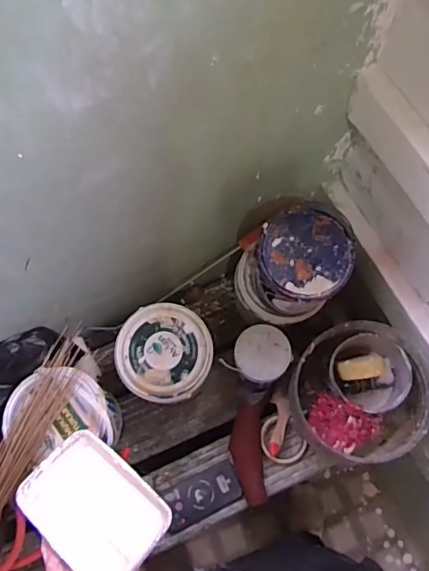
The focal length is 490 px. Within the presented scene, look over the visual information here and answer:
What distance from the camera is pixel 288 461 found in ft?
3.31

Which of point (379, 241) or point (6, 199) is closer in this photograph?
point (6, 199)

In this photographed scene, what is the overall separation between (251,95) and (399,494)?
124.1 centimetres

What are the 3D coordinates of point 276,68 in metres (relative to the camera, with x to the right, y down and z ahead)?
(0.081, -0.284, 0.637)

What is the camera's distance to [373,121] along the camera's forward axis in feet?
2.35

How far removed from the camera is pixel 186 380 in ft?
2.92

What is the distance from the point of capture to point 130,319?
918mm

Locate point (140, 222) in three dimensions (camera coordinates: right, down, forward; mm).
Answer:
(-121, -102, 795)

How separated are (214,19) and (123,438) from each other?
813 millimetres

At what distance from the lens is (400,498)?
1.42 metres

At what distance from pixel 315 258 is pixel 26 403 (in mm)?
546

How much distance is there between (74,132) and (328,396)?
0.65 m

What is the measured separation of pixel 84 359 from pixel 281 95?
2.186ft

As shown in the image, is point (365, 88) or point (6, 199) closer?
point (6, 199)

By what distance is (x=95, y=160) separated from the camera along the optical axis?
63.2 centimetres

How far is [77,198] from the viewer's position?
0.68m

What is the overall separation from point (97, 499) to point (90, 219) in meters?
0.38

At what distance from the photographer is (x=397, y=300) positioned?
0.88 meters

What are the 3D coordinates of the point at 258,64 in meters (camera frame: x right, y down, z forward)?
(0.055, -0.279, 0.615)

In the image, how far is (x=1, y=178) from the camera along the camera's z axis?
1.926 feet

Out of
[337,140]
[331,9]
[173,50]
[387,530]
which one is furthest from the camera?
[387,530]

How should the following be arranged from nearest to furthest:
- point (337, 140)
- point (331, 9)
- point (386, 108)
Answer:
point (331, 9), point (386, 108), point (337, 140)

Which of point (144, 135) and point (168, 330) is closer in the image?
point (144, 135)
